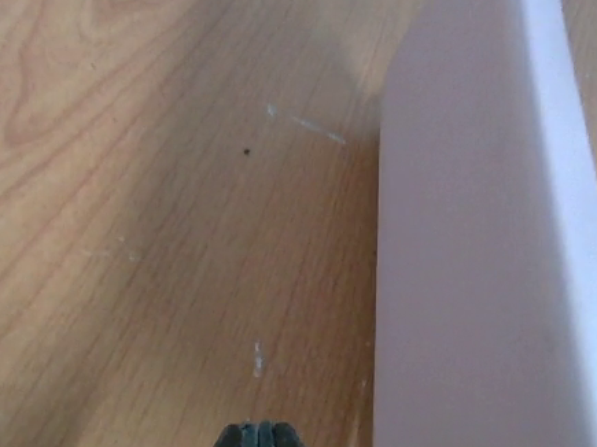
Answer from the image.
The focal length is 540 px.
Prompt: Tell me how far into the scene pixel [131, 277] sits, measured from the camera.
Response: Somewhere near 13.7 cm.

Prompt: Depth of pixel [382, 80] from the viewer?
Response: 23.5 cm.

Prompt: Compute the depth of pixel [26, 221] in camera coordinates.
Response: I'd estimate 12.9 cm.

